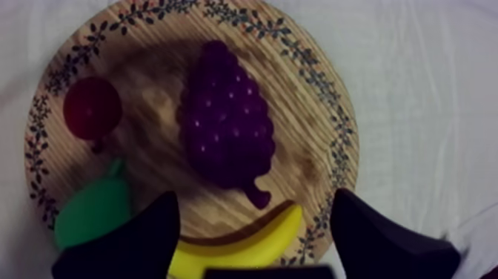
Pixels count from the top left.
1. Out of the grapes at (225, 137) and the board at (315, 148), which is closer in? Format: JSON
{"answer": "grapes"}
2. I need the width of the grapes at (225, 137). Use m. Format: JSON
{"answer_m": 0.070}
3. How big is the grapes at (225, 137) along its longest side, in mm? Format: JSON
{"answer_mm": 120}
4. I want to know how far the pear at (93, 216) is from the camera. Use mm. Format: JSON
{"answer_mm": 187}
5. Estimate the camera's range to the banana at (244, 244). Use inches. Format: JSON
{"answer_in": 9.6}
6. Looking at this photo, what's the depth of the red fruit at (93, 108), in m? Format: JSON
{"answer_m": 0.188}
